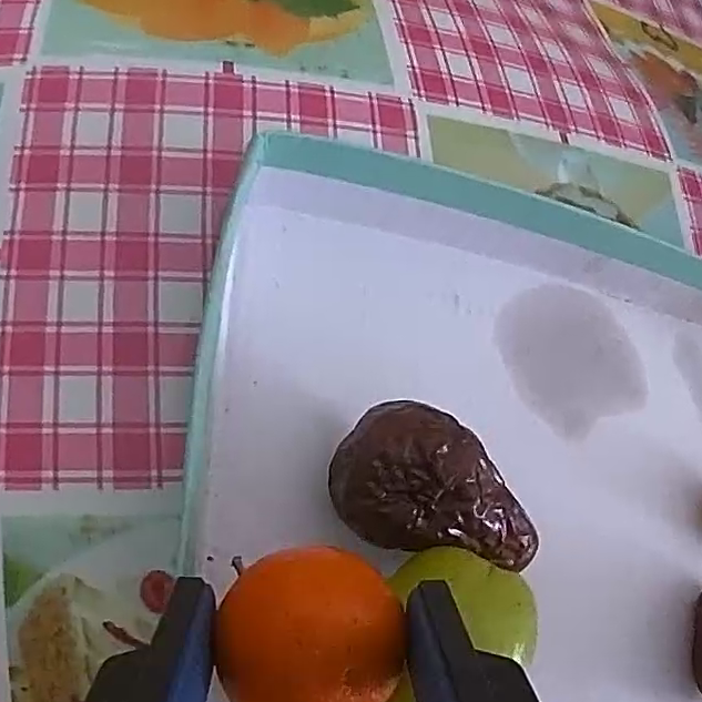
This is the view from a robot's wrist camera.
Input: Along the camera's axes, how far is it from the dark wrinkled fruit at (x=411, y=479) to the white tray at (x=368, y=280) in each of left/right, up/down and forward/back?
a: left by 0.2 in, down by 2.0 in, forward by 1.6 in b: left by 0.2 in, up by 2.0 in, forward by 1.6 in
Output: b
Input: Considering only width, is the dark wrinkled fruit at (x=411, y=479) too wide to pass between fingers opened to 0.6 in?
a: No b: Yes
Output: b
